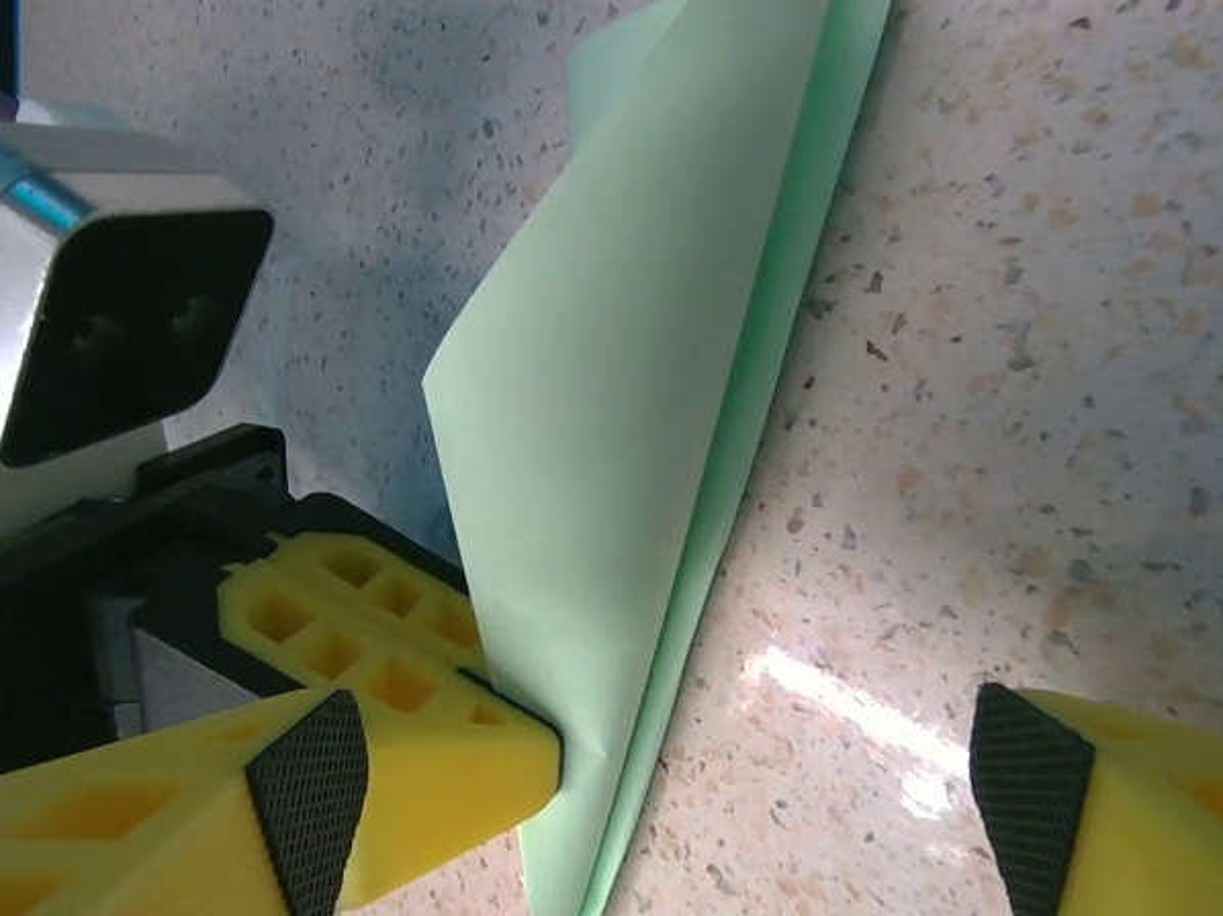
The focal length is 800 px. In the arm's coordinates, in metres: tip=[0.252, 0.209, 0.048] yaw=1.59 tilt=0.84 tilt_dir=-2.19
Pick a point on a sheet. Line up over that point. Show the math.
Sheet: at (655, 344)
Where the gripper would land: (847, 654)
Gap right in the picture ≈ -0.015 m
Gap up in the picture ≈ 0.047 m
Picture right, in the arm's axes = (cos(yaw), sin(yaw)) = (cos(1.59), sin(1.59)) = (-0.019, 1.000)
Picture up, in the arm's axes = (-sin(yaw), cos(yaw)) = (-1.000, -0.019)
Move = gap right × picture right + gap up × picture up = -0.015 × (-0.019, 1.000) + 0.047 × (-1.000, -0.019) = (-0.047, -0.016) m
Target = tip + move = (0.252, 0.209) + (-0.047, -0.016) = (0.205, 0.193) m
Length of the move = √((-0.047)² + (-0.016)²) = 0.050 m
Lined up before moving (within 0.02 m)? 0.050 ≥ 0.02, so no
